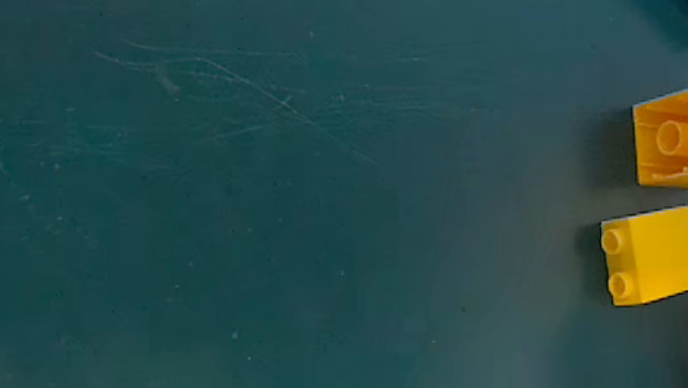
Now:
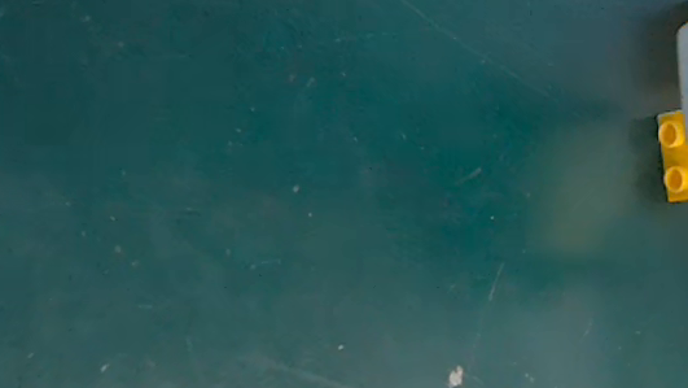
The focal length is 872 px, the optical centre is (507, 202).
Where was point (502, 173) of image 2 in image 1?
[442, 296]
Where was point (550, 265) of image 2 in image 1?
[493, 380]
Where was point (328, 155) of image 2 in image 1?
[266, 298]
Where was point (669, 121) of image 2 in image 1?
[611, 229]
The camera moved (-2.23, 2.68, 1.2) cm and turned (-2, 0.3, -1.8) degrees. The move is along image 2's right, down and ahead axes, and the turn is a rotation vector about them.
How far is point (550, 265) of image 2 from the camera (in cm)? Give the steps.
In image 1: (493, 380)
Lens distortion: small, but non-square pixels can throw off triangulation
Depth by eye: about 29.0 cm
